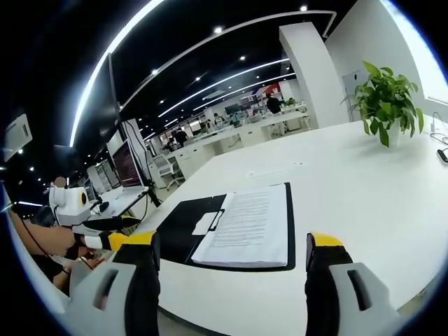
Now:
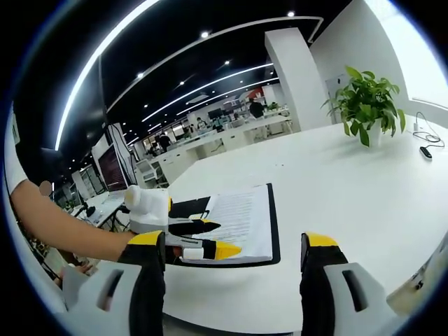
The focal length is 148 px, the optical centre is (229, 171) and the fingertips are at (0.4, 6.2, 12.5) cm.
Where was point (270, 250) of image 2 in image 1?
[285, 255]
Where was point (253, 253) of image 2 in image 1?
[268, 258]
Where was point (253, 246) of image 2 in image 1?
[269, 250]
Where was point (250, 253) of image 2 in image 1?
[265, 258]
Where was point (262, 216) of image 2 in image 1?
[278, 218]
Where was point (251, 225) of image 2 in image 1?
[267, 227]
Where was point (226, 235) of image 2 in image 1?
[241, 237]
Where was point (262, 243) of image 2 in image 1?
[277, 248]
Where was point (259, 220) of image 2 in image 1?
[275, 222]
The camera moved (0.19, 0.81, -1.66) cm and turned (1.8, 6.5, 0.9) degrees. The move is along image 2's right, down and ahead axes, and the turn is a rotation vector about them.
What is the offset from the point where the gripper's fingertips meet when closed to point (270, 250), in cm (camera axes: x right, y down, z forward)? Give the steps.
Same point in image 1: (285, 255)
Lens distortion: too large to triangulate
Estimated depth ≈ 25.0 cm
Right of the camera ≈ 7.9 cm
Down from the camera ≈ 15.4 cm
From the fingertips = (right, down, depth) - fingertips = (7.9, 15.4, 25.0) - (0.4, 6.2, 12.5) = (7.5, 9.2, 12.5) cm
Between the fingers? no
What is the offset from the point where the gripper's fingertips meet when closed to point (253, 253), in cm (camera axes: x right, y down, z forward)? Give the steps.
Same point in image 1: (268, 258)
Lens distortion: too large to triangulate
Estimated depth ≈ 25.4 cm
Right of the camera ≈ 4.6 cm
Down from the camera ≈ 16.1 cm
From the fingertips = (right, down, depth) - fingertips = (4.6, 16.1, 25.4) - (0.4, 6.2, 12.5) = (4.2, 9.9, 12.9) cm
Between the fingers? no
